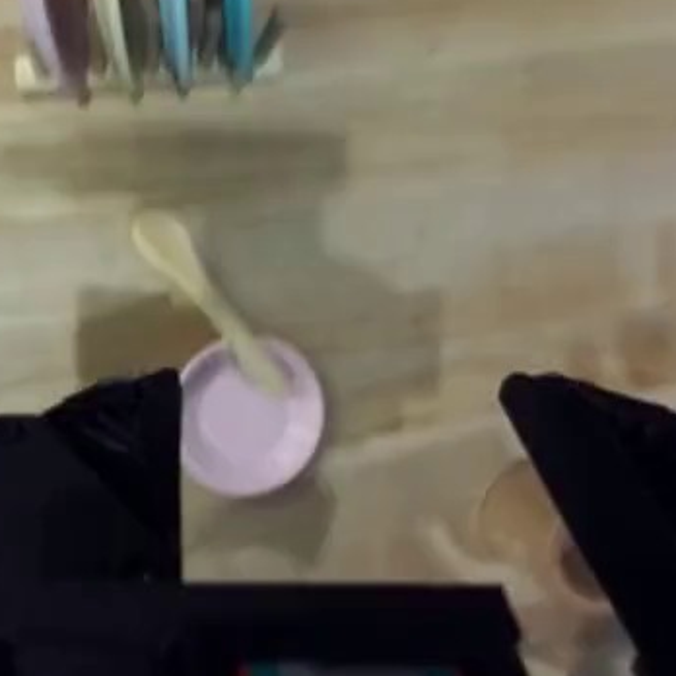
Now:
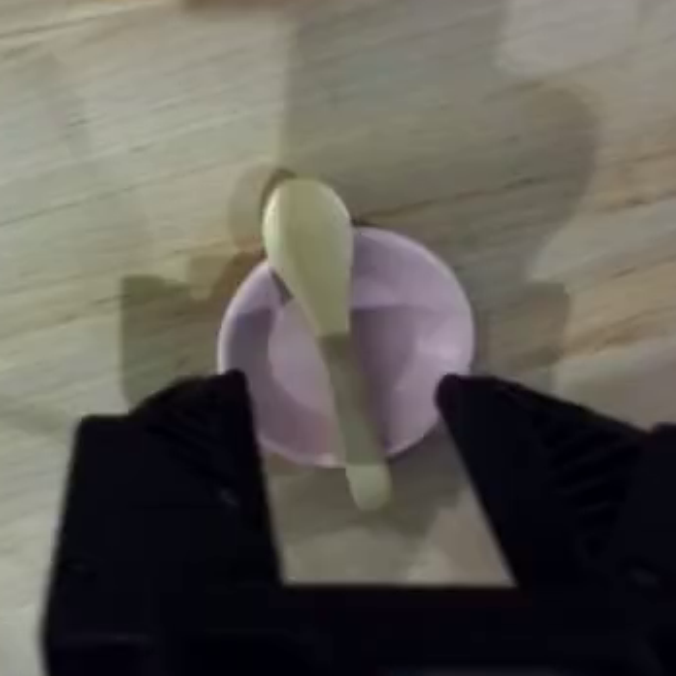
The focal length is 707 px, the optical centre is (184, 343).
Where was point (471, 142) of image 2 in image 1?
[329, 294]
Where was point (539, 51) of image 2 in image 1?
[364, 250]
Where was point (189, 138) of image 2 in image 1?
[172, 273]
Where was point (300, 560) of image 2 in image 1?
[217, 564]
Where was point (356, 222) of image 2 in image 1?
[264, 332]
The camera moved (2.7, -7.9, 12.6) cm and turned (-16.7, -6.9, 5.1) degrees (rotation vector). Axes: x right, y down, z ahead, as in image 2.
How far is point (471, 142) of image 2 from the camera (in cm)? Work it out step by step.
In image 1: (329, 294)
Lens distortion: small
Without the rotation = (329, 294) rotated by (16.7, 6.9, -5.1) degrees = (419, 52)
Shift in y = 52 - 142 = -90 px
Pixels from centre = 52 - 343 = -291 px
Depth = (focal length * move down - pixels from centre * move ahead) / shift = (707 * (-7.9) - (-291) * 12.6) / (-90) = (-5585.3 - (-3666.6)) / (-90) = -1918.7 / (-90) = 21.3 cm
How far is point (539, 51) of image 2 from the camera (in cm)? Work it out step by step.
In image 1: (364, 250)
Lens distortion: small
Without the rotation = (364, 250) rotated by (16.7, 6.9, -5.1) degrees = (460, -6)
Shift in x = 460 - 539 = -79 px
Pixels from centre = 460 - 184 = 276 px
Depth = (focal length * move right - pixels from centre * move ahead) / shift = (707 * 2.7 - 276 * 12.6) / (-79) = (1908.9 - 3477.6) / (-79) = -1568.7 / (-79) = 19.9 cm
